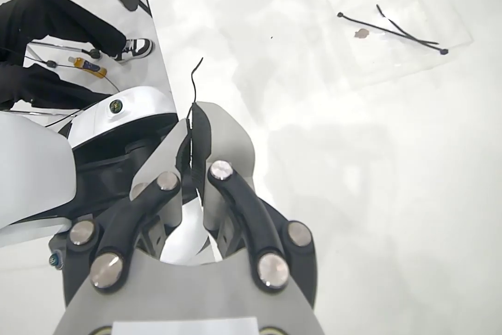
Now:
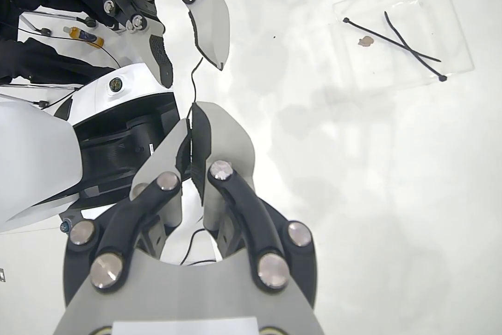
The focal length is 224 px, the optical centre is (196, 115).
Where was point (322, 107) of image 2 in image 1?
[325, 100]
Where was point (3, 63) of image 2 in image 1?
[6, 86]
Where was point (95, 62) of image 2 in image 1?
[97, 89]
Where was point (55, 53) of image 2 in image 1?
[58, 78]
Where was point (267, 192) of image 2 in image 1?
[274, 195]
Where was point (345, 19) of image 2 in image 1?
[339, 14]
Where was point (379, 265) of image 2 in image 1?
[406, 271]
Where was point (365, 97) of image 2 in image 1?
[367, 87]
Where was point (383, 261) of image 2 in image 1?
[409, 265]
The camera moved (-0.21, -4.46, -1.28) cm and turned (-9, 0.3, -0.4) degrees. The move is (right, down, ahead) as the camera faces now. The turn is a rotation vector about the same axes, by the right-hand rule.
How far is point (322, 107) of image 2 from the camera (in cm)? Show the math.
Same point in image 1: (325, 100)
Lens distortion: too large to triangulate
Estimated depth: about 25.0 cm
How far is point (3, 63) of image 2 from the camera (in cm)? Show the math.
Same point in image 1: (6, 86)
Lens distortion: too large to triangulate
Estimated depth: about 78.0 cm
